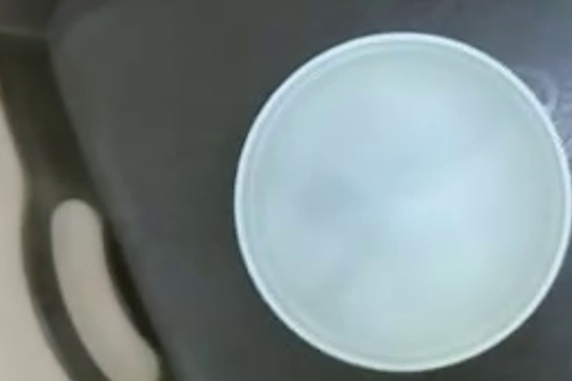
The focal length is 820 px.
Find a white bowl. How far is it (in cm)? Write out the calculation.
Position in the image: (404, 199)
Endpoints: (404, 32), (404, 373)
Span in pixels = 373 - 32 = 341 px
Real span ≈ 12.7 cm
Depth = focal length · real span / span in pixels = 820 · 12.7 / 341 = 30.5 cm
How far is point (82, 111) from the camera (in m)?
0.316
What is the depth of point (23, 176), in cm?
31.5
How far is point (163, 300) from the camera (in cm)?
32.3
